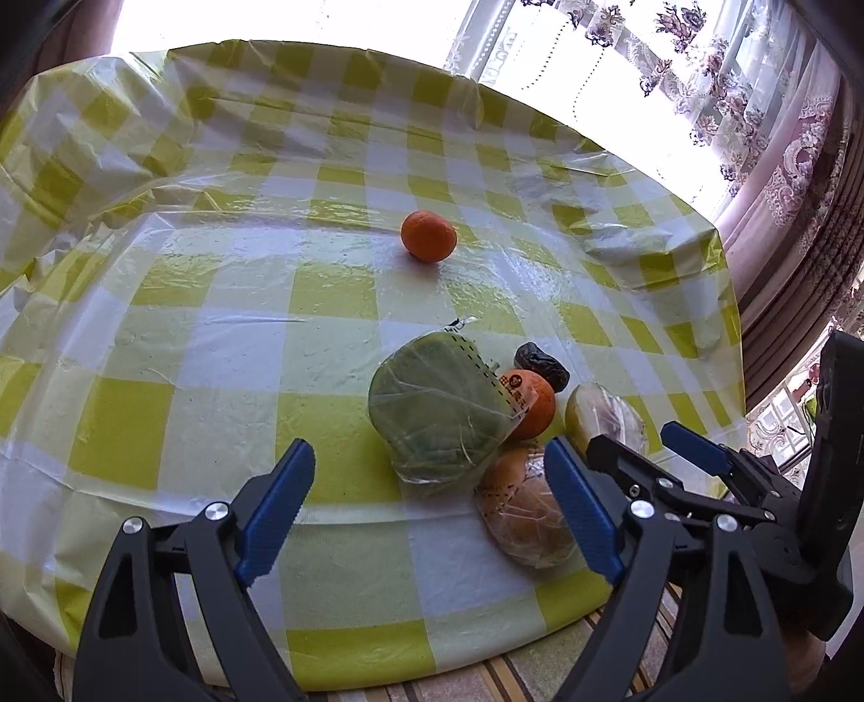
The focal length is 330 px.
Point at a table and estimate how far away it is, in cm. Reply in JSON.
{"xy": [178, 345], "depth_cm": 14.4}
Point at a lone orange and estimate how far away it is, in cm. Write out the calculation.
Position in the image: (429, 236)
Endpoints: (410, 255), (445, 218)
Apparent size = √((445 − 410)² + (255 − 218)²) = 51 px
Real size ≈ 4.0 cm
Depth = focal length × real size ÷ apparent size = 330 × 4.0 ÷ 51 = 25.9 cm
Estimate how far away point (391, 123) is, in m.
0.403
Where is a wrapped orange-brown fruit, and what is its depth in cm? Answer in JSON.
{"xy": [521, 515], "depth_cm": 12.7}
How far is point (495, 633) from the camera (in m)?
0.107
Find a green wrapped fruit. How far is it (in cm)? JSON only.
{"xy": [440, 410], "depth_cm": 13.6}
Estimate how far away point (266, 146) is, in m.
0.321
